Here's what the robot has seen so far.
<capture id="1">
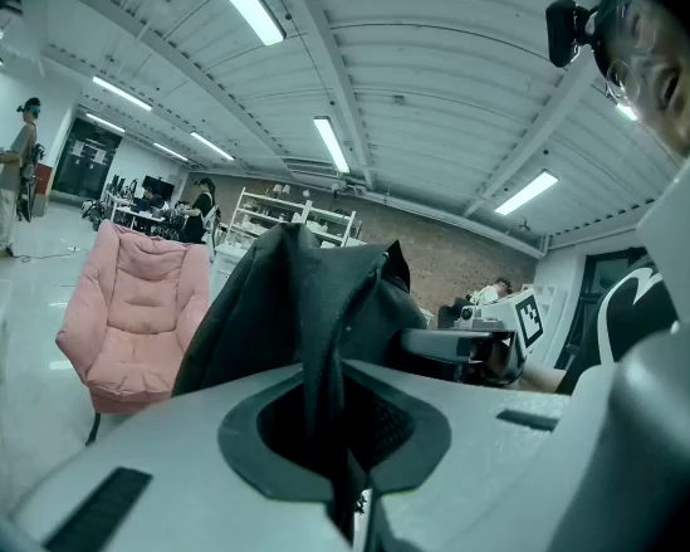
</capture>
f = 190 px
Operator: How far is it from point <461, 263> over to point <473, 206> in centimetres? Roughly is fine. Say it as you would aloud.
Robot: one hundred twenty centimetres
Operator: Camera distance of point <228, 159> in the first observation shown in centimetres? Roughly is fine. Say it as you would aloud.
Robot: three hundred seventy-three centimetres
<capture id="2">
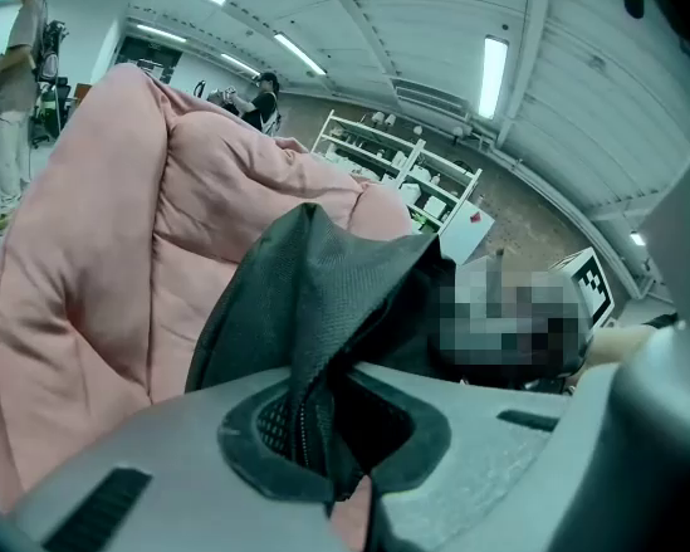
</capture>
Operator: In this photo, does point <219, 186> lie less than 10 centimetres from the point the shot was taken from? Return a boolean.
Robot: false
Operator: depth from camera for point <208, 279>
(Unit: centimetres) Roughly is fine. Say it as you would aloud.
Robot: twenty-five centimetres
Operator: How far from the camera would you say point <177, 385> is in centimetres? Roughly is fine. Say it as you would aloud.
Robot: twenty centimetres
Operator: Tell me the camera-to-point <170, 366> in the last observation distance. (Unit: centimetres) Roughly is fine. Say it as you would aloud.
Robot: twenty centimetres
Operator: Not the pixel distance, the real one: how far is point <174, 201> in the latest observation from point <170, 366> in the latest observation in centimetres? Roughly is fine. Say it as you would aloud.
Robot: twenty-four centimetres
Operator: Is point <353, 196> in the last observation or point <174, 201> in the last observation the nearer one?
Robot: point <174, 201> in the last observation
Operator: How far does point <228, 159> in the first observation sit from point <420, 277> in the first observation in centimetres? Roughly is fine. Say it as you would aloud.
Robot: five hundred thirty-four centimetres
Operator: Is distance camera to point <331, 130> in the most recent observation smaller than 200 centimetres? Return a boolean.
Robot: false
